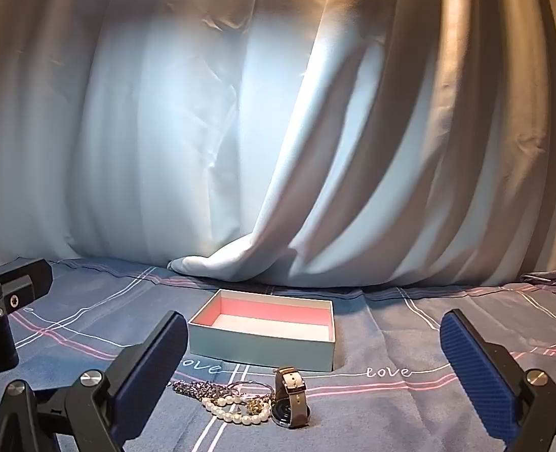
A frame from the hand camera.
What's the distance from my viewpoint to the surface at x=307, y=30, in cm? approximately 54.0cm
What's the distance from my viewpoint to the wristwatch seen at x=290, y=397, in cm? approximately 26.5cm
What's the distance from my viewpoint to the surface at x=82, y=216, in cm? approximately 72.3cm
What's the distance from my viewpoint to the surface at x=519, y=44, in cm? approximately 54.8cm
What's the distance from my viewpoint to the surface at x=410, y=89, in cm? approximately 54.9cm
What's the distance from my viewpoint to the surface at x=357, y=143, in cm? approximately 52.4cm
